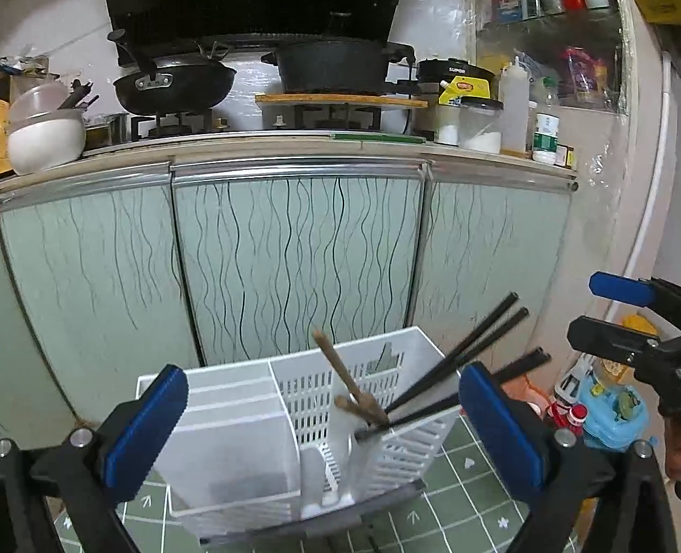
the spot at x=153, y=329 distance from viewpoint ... 59.9cm
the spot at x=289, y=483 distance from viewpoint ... 21.3cm
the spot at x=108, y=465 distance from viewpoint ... 5.4cm
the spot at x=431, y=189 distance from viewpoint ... 57.8cm
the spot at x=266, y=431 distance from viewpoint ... 19.3cm
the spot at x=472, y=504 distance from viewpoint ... 29.0cm
